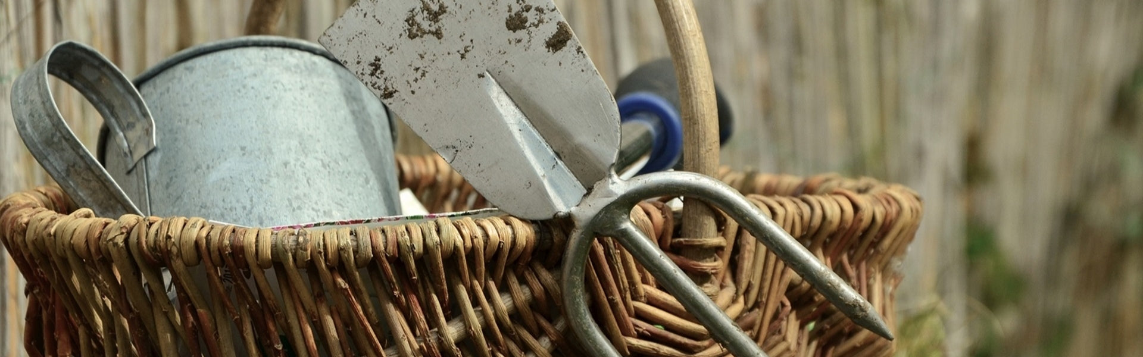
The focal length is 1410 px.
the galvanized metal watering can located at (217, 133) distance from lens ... 61.0 centimeters
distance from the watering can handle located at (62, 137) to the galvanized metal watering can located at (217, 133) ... 7.0 centimeters
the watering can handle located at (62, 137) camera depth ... 56.2 centimeters
